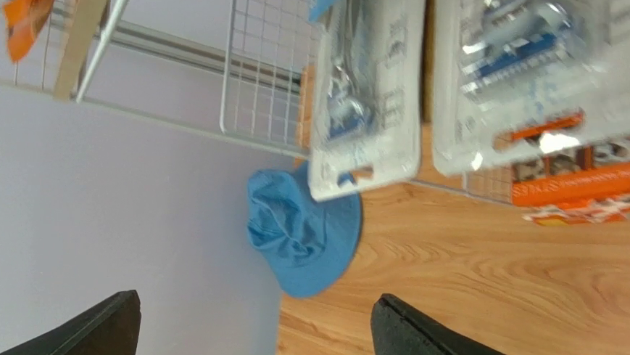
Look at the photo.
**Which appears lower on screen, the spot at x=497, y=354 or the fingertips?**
The spot at x=497, y=354.

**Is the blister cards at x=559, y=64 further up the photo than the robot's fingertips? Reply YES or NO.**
YES.

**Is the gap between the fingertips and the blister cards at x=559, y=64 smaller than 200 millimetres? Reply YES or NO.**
YES.

